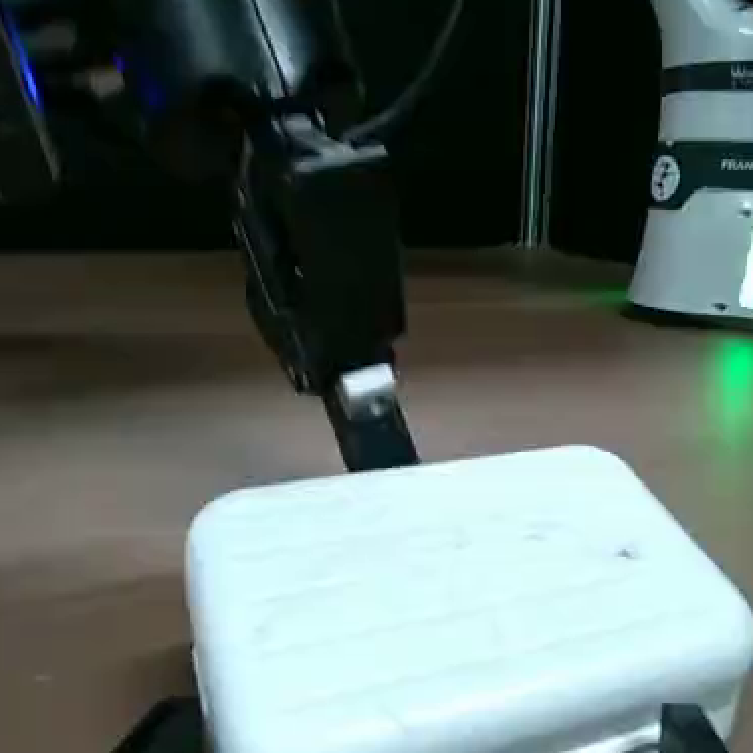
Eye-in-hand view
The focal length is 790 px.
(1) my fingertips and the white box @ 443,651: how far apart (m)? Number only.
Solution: 0.025
